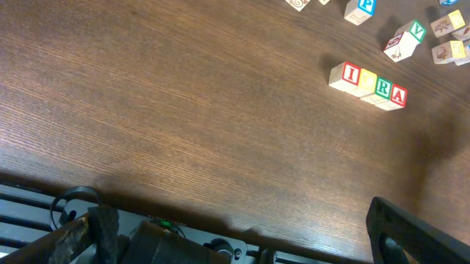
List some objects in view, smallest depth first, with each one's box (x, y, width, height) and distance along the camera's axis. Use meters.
- wooden letter block: [329, 62, 32, 29]; 0.343 m
- wooden letter block: [346, 68, 31, 30]; 0.352 m
- wooden letter block: [361, 77, 32, 28]; 0.359 m
- wooden letter block: [375, 84, 33, 27]; 0.366 m
- wooden letter block: [383, 32, 34, 30]; 0.381 m
- wooden letter block: [394, 20, 33, 25]; 0.392 m
- wooden letter block: [432, 40, 34, 24]; 0.417 m
- wooden letter block: [430, 10, 35, 27]; 0.421 m

